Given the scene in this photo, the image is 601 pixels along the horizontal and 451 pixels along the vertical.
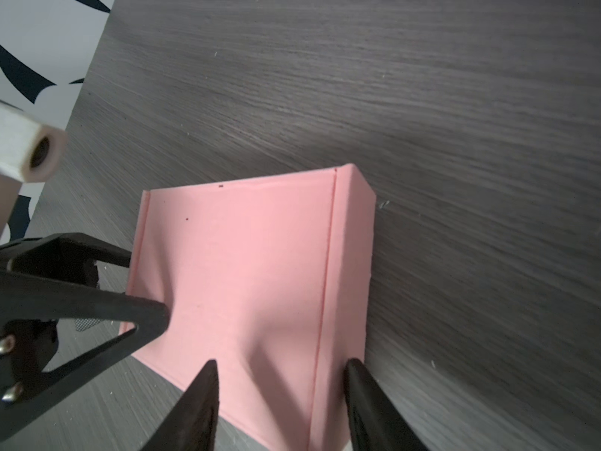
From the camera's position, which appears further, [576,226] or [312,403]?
[576,226]

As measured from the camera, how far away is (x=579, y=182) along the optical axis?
112 mm

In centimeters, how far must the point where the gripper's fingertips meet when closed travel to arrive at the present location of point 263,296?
2.7

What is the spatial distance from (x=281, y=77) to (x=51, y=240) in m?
0.191

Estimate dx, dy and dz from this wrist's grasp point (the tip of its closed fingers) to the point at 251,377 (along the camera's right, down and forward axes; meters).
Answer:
(-0.012, 0.006, 0.007)

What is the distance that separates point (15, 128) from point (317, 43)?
180mm

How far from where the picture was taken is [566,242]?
0.111 metres

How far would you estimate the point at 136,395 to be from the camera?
0.202 meters

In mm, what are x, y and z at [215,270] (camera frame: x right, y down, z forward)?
(-43, 21, 124)

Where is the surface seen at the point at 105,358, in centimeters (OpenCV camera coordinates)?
(-9.8, 6.3, 11.9)

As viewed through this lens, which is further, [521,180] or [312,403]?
[521,180]

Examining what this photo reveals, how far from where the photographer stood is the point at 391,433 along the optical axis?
62mm

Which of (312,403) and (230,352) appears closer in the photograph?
(312,403)

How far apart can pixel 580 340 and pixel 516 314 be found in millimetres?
19

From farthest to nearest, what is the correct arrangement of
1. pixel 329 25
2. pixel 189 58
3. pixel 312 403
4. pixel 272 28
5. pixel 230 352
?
pixel 189 58, pixel 272 28, pixel 329 25, pixel 230 352, pixel 312 403

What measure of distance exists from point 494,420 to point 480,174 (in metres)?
0.100

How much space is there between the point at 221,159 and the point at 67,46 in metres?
0.411

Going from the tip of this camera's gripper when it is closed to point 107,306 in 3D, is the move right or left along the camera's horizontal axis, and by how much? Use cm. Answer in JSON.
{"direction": "left", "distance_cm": 8.5}

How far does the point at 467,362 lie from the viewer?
117 mm

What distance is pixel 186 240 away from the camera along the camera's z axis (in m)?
0.140

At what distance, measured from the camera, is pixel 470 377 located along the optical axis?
0.116m

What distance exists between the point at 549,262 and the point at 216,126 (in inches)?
8.76

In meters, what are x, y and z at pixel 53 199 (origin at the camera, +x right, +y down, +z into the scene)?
(-0.355, -0.035, 0.338)

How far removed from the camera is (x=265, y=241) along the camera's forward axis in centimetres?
11.1

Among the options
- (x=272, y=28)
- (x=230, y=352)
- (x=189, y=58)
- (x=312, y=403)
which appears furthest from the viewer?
(x=189, y=58)

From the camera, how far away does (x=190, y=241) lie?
5.44 inches

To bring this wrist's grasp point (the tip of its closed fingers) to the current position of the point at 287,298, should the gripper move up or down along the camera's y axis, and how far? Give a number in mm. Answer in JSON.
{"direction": "up", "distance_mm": 24}
